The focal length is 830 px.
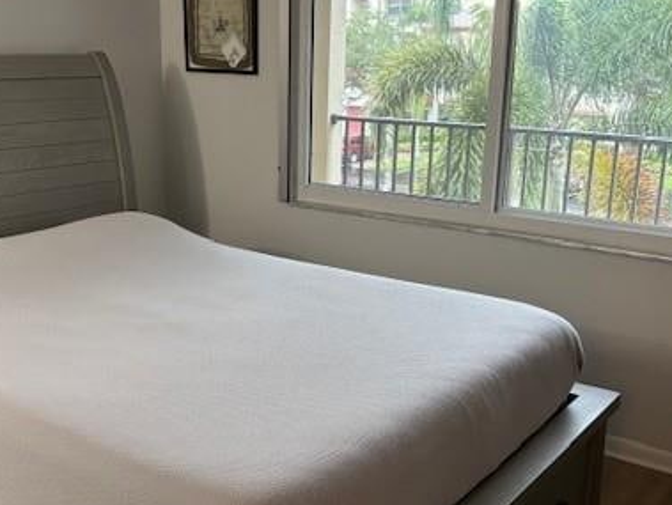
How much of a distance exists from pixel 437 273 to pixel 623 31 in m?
1.10

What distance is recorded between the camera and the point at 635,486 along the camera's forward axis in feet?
9.31

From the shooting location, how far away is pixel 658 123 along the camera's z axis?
2966 millimetres

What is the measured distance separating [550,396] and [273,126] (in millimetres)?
1863

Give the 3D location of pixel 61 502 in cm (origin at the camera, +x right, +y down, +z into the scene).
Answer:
(-52, 47, 154)

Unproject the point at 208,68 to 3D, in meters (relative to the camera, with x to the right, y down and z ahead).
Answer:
(-0.58, -0.83, 3.76)

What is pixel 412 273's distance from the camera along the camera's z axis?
3371 mm

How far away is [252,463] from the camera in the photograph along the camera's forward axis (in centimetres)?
152

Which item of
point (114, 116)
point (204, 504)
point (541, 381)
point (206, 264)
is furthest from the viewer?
point (114, 116)

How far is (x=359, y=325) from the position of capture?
2.30 metres

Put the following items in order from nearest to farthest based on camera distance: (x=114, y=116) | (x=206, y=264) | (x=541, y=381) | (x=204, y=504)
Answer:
(x=204, y=504) → (x=541, y=381) → (x=206, y=264) → (x=114, y=116)

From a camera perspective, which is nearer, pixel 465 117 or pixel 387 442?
pixel 387 442

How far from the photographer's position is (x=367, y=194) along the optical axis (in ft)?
11.5

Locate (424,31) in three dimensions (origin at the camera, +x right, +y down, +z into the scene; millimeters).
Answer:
(348, -876, 3334)

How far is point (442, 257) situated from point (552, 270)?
1.44 feet

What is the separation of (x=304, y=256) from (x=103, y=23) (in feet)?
4.35

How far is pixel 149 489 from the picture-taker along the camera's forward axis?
1.47 meters

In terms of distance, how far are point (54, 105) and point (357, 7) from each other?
51.2 inches

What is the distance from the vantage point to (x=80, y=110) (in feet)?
10.8

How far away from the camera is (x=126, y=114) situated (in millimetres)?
3775

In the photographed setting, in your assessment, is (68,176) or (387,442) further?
(68,176)

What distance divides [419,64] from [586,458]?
168 centimetres

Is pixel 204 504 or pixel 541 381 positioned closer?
pixel 204 504
